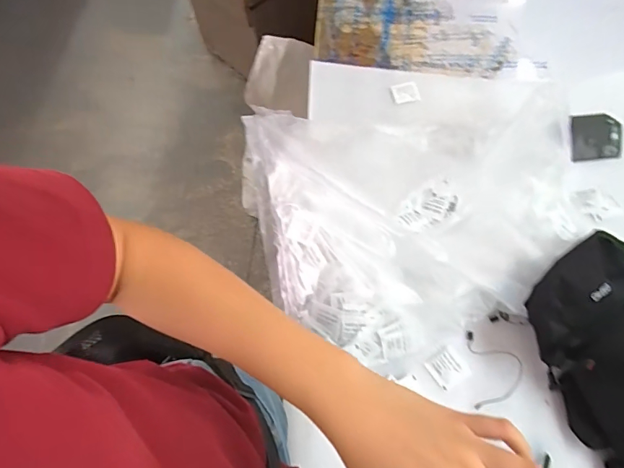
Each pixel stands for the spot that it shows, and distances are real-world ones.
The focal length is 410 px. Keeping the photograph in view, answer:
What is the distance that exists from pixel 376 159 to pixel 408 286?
17.6cm

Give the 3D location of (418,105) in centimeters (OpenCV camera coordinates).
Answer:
(17.4, -20.9, 67.6)

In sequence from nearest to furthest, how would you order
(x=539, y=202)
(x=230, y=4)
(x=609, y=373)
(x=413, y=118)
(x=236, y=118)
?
(x=609, y=373), (x=539, y=202), (x=413, y=118), (x=230, y=4), (x=236, y=118)

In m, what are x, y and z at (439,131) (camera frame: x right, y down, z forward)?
(0.194, -0.157, 0.631)

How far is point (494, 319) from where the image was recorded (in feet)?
1.751

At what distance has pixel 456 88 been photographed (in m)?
0.698

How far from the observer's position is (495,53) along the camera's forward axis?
0.743 metres

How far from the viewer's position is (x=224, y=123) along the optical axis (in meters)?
1.680

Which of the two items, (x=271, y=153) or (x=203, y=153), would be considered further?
(x=203, y=153)

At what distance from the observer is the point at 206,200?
4.844 ft

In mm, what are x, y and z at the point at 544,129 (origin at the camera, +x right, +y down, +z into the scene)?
(320, -143, 570)

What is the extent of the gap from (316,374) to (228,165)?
4.390 feet

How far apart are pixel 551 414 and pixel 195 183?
4.241ft

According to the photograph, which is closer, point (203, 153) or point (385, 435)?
point (385, 435)

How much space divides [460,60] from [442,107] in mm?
145

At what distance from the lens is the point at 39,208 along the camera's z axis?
0.219 m

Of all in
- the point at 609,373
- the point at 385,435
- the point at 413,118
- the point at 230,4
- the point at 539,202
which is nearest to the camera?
the point at 385,435

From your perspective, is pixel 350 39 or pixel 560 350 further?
pixel 350 39

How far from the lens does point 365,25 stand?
781 millimetres

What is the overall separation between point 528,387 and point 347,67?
1.876 feet

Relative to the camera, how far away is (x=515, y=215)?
1.817ft

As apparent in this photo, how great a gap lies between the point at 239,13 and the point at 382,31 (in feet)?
2.959

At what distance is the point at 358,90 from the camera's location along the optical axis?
27.10 inches
